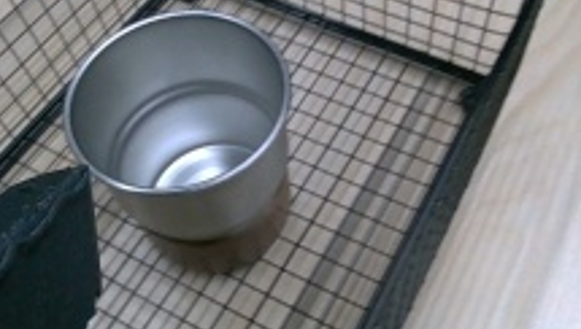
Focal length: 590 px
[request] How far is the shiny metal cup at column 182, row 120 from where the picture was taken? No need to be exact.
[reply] 27 centimeters.
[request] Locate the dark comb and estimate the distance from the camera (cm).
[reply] No dark comb in this image.
